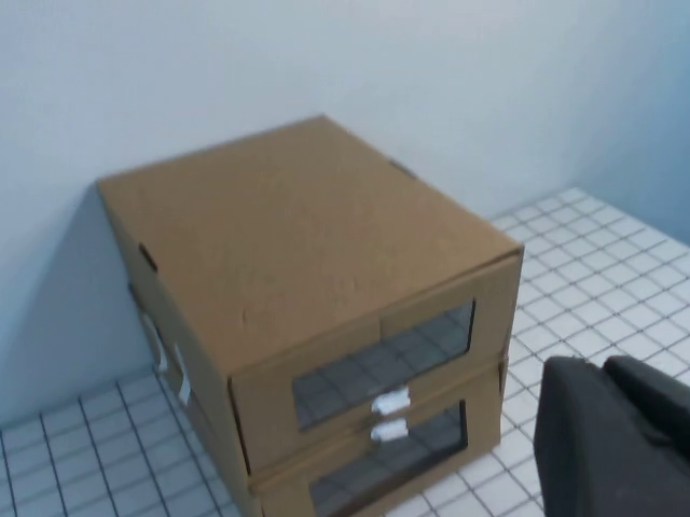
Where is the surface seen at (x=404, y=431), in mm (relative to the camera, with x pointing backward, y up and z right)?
(-591, -150, 52)

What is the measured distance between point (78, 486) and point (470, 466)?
0.429m

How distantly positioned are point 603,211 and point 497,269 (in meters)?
0.577

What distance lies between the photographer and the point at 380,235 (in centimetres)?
56.3

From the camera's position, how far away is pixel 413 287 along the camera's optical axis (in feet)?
1.664

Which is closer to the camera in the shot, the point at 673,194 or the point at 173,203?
the point at 173,203

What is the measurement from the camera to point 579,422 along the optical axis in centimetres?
9.3

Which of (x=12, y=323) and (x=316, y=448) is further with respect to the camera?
(x=12, y=323)

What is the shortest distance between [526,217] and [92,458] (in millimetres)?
708

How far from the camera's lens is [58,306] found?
75.0cm

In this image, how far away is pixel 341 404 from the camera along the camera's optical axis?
540 millimetres

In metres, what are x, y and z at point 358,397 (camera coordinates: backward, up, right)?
(-0.547, -0.111, 0.009)

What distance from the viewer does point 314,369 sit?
1.634ft

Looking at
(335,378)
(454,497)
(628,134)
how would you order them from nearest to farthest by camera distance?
(335,378) < (454,497) < (628,134)

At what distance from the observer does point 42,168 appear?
66.3cm

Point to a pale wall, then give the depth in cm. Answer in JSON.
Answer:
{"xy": [325, 66], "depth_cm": 75.7}

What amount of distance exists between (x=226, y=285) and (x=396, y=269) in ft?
0.446

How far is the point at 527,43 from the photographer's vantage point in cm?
88.3
